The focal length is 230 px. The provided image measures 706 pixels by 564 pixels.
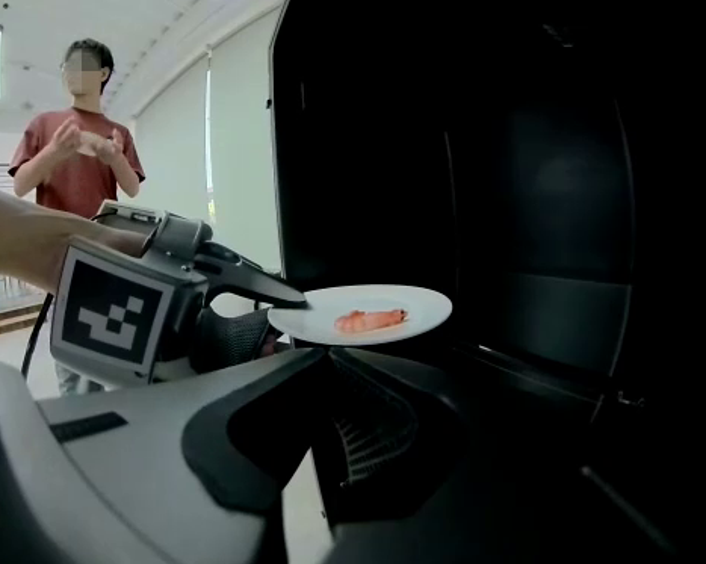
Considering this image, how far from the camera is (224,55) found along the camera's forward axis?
1141mm

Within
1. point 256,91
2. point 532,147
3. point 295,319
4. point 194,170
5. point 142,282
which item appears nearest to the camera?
point 142,282

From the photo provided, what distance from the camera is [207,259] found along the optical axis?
16.0 cm

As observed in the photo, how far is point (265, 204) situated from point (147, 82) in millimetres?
2421

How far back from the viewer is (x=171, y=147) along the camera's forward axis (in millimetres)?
1583

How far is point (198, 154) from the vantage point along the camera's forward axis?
4.839 ft

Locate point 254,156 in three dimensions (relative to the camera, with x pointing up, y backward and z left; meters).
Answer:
(0.842, -1.310, 0.665)

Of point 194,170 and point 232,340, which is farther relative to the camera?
point 194,170

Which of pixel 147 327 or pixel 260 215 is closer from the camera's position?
pixel 147 327

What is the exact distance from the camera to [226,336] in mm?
184

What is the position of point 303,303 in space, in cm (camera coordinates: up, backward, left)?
(-1.9, -20.0, 4.3)

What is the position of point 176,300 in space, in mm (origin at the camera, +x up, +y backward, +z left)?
(-14, -105, 96)

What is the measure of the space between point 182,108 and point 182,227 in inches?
99.56

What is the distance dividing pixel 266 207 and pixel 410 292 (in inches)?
55.31

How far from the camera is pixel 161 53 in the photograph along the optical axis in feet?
3.553

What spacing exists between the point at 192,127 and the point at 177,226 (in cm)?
223.9

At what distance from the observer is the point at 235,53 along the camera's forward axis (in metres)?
1.113

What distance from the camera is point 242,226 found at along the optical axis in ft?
4.889

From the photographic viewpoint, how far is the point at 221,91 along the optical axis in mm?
1248

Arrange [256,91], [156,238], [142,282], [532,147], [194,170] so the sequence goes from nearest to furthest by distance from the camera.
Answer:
[142,282] → [156,238] → [532,147] → [256,91] → [194,170]

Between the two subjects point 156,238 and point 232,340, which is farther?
point 232,340

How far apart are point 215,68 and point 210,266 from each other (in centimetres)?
229.7
